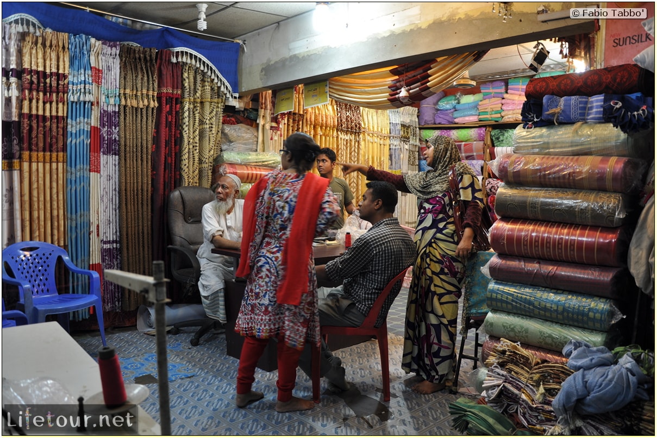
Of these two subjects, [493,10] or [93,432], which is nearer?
[93,432]

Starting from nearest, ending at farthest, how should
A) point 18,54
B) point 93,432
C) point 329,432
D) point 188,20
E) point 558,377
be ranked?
point 93,432, point 558,377, point 329,432, point 18,54, point 188,20

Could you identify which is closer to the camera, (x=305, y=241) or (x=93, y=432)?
(x=93, y=432)

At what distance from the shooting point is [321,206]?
271cm

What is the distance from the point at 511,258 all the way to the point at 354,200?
3914 mm

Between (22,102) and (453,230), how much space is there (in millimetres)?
3484

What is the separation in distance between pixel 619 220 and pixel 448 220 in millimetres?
1036

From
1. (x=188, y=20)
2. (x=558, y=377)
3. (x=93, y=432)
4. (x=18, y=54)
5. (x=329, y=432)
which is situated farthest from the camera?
(x=188, y=20)

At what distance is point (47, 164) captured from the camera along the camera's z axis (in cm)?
413

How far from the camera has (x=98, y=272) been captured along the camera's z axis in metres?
4.45

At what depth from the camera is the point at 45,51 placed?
4.08 m

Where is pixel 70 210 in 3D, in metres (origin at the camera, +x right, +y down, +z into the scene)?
(-2.18, -0.07, 4.26)

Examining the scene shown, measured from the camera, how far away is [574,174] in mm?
2479

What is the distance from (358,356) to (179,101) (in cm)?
295

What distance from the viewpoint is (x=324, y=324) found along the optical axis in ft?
9.73

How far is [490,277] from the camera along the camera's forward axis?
9.95 ft

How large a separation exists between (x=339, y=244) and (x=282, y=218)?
1347mm

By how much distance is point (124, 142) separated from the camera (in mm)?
4535

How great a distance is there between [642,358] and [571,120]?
45.5 inches

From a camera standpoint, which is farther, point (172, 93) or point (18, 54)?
point (172, 93)

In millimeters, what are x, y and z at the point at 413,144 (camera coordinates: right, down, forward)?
(1276, -1116, 7590)

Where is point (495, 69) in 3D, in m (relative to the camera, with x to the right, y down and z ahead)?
(2.15, -1.93, 6.49)

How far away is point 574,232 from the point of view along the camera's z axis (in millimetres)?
2477
